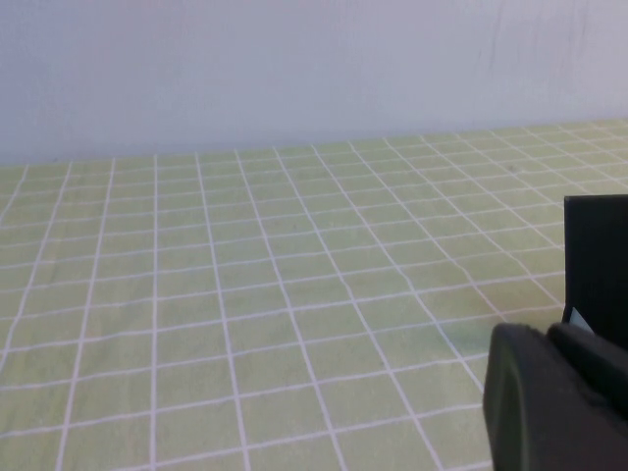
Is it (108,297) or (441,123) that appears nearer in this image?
(108,297)

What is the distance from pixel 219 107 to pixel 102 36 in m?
0.169

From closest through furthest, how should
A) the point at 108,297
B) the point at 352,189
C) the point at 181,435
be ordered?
the point at 181,435 < the point at 108,297 < the point at 352,189

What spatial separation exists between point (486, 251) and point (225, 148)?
430mm

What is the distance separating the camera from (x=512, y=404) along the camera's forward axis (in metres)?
0.094

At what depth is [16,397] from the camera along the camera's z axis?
0.396 metres

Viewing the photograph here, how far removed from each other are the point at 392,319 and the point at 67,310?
0.874 ft

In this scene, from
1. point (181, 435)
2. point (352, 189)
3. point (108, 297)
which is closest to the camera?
point (181, 435)

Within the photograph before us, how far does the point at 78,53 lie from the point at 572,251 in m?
0.638

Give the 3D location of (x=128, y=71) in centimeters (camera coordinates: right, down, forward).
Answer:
(-23.6, -22.4, 77.4)

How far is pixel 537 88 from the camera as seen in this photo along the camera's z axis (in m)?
0.913

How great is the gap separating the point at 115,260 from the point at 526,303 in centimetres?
37.4

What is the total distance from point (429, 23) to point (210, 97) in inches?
12.61

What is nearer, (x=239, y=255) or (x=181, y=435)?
(x=181, y=435)

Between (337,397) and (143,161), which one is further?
(143,161)

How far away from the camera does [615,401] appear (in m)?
0.083

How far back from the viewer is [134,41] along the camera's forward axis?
29.82 inches

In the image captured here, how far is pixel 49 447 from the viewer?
35.7 centimetres

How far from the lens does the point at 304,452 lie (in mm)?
351

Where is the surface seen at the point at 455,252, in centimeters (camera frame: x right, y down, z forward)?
(14.2, 0.9, 57.9)

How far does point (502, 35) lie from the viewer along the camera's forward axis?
0.861m

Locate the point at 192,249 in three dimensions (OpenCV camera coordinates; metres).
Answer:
(-0.116, 0.006, 0.587)

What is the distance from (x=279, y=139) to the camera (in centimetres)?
86.7
